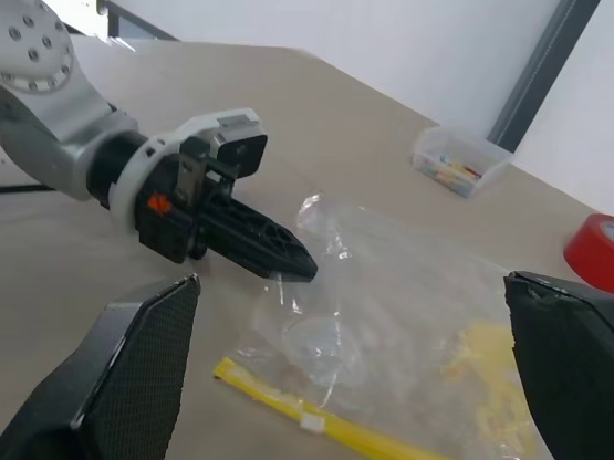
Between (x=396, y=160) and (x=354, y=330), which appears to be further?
(x=396, y=160)

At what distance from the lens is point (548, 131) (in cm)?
83.0

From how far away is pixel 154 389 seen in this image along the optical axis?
0.074 metres

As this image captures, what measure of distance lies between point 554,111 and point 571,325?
89.1cm

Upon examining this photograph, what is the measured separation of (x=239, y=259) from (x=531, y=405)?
0.629ft

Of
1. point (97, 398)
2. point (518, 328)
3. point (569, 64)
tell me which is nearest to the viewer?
point (97, 398)

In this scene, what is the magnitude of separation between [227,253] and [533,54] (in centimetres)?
81.6

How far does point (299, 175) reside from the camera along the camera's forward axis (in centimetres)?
45.9

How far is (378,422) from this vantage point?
0.236 metres

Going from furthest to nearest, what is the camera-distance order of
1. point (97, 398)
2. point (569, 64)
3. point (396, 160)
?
point (569, 64), point (396, 160), point (97, 398)

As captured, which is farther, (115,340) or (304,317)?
(304,317)

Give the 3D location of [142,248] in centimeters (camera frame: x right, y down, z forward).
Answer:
(-11.3, 1.3, 29.8)

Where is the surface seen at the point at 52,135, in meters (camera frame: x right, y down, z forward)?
(-0.141, -0.052, 0.240)

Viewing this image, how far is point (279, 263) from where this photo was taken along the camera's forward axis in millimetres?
249

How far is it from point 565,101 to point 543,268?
1.679 feet

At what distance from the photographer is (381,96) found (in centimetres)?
83.2

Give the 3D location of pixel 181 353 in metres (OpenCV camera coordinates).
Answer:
(-0.026, 0.026, 0.090)

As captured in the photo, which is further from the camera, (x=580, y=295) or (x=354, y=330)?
(x=354, y=330)

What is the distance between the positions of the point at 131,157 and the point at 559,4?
85.4 centimetres

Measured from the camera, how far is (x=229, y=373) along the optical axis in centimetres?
23.7

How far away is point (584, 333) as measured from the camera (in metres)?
0.069

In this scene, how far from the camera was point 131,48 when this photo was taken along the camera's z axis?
64.8cm
